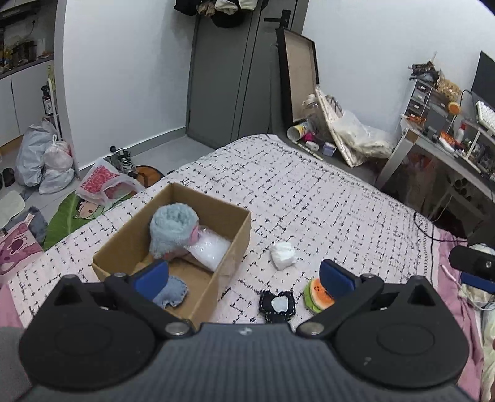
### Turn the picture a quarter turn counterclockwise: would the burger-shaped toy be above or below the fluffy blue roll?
Above.

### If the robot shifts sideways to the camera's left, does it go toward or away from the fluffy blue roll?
Toward.

